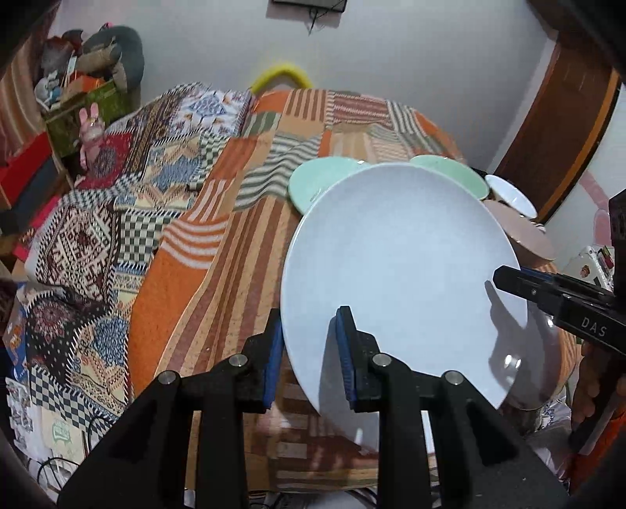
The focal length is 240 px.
Are the camera and pixel (262, 455) separated by more than 30 centimetres? Write 1 for yes and 0 for no.
0
For pixel (155, 339) and pixel (418, 225), how much farther from the camera is the first? Give it in cm.
about 2.4 centimetres
Find the distance between pixel (454, 201) and the camera. Give it in cm.
about 15.8 centimetres
How much more remote from the camera is pixel (329, 69) than pixel (161, 185)? Give it in cm.
about 73.6 centimetres
